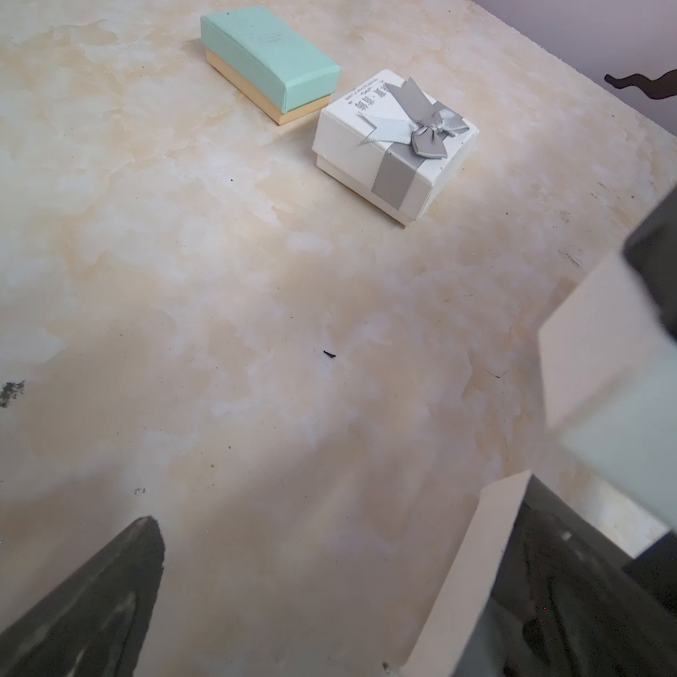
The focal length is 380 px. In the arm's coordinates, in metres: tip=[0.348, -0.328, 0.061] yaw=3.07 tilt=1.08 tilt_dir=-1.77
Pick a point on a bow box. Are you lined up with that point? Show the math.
Bow box: pixel (393, 142)
Where the gripper would land if it went straight down: (308, 555)
Error right in the picture ≈ 0.032 m
Error up in the picture ≈ 0.183 m
Picture right, in the arm's axes = (cos(yaw), sin(yaw)) = (cos(3.07), sin(3.07)) = (-0.997, 0.072)
Picture up, in the arm's axes = (-sin(yaw), cos(yaw)) = (-0.072, -0.997)
Move = error right · picture right + error up · picture up = 0.032 · (-0.997, 0.072) + 0.183 · (-0.072, -0.997) = (-0.045, -0.180) m
Goal = tip + move = (0.348, -0.328) + (-0.045, -0.180) = (0.303, -0.508) m
Length of the move = √((-0.045)² + (-0.180)²) = 0.186 m
Lined up (within 0.02 m)? 0.186 ≥ 0.02, so no
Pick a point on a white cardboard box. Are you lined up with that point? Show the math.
White cardboard box: pixel (348, 156)
Where the gripper would land if it went straight down: (308, 555)
Error right in the picture ≈ 0.011 m
Error up in the picture ≈ 0.185 m
Picture right, in the arm's axes = (cos(yaw), sin(yaw)) = (cos(3.07), sin(3.07)) = (-0.997, 0.072)
Picture up, in the arm's axes = (-sin(yaw), cos(yaw)) = (-0.072, -0.997)
Move = error right · picture right + error up · picture up = 0.011 · (-0.997, 0.072) + 0.185 · (-0.072, -0.997) = (-0.024, -0.184) m
Goal = tip + move = (0.348, -0.328) + (-0.024, -0.184) = (0.324, -0.512) m
Length of the move = √((-0.024)² + (-0.184)²) = 0.186 m
Lined up (within 0.02 m)? 0.186 ≥ 0.02, so no
